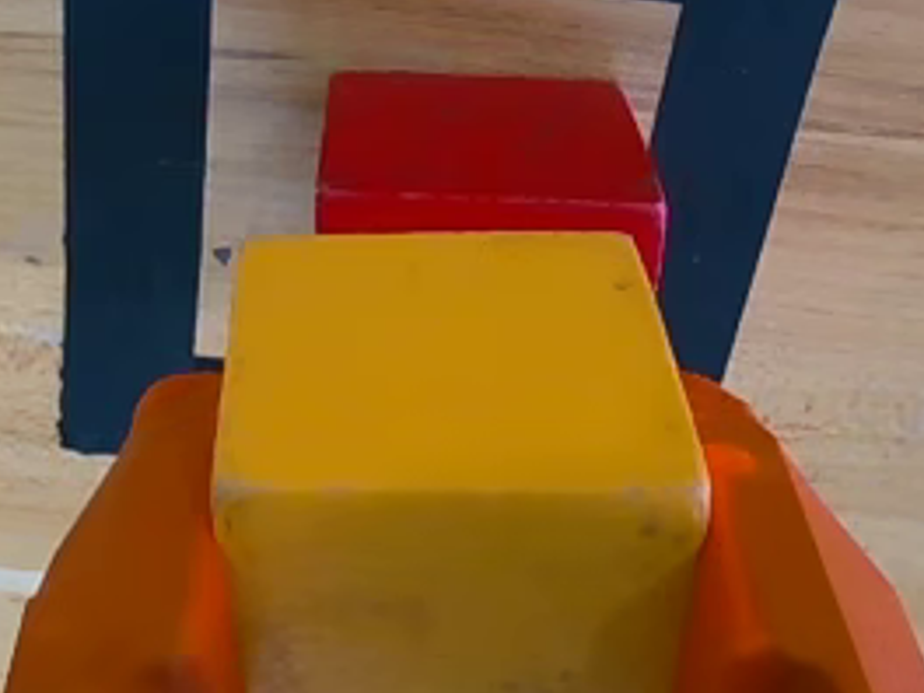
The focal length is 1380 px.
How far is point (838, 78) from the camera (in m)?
0.187
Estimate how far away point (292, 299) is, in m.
0.135
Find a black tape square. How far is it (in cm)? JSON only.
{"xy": [131, 71], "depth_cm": 18.8}
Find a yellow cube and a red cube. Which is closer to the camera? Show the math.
Yellow cube: pixel (456, 425), depth: about 12.3 cm
Red cube: pixel (491, 148), depth: about 16.7 cm
Depths: 12.3 < 16.7
Closer: yellow cube
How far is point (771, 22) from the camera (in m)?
0.183
